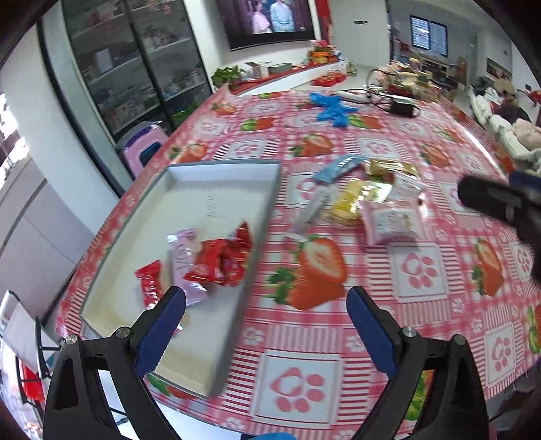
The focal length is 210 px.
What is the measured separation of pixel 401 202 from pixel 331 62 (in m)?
3.572

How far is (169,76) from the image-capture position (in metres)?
1.120

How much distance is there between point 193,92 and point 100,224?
1.229 meters

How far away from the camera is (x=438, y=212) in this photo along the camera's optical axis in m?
0.211

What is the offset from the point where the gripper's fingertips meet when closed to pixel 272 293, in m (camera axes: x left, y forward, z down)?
(-0.007, 0.067, 0.026)

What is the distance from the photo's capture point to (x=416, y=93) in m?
0.799

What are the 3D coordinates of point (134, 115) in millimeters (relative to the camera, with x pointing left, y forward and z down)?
(935, 1096, -825)

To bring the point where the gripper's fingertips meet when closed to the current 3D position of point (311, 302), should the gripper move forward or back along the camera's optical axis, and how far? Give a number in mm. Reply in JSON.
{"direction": "forward", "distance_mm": 55}

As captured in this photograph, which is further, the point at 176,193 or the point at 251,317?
the point at 176,193

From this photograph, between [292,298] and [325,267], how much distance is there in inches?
1.85

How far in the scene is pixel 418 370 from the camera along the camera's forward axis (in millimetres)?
43

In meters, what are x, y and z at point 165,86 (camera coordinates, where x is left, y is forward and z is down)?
(0.750, 1.142, -1.082)

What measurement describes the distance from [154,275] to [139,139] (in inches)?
42.25

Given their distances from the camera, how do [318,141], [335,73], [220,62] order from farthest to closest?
[335,73]
[220,62]
[318,141]

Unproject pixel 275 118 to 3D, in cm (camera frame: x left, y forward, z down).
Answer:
(-2.5, 44.8, -27.0)

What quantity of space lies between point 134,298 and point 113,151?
1039 millimetres

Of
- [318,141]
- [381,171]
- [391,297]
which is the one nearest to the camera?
[391,297]

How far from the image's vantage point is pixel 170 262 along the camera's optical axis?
0.237 metres

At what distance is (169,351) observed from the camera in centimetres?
16.9

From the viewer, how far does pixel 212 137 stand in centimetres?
43.9

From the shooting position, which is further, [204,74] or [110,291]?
[204,74]

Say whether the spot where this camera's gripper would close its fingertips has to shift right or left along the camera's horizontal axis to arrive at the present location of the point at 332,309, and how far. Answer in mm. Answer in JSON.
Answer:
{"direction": "right", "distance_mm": 62}

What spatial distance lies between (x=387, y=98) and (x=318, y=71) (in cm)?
265.0

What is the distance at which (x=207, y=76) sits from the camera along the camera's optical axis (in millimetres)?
1319

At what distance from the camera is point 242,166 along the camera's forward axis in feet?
0.962

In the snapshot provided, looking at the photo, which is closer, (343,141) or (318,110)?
(343,141)

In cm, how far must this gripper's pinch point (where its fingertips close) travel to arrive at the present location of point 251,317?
7.5
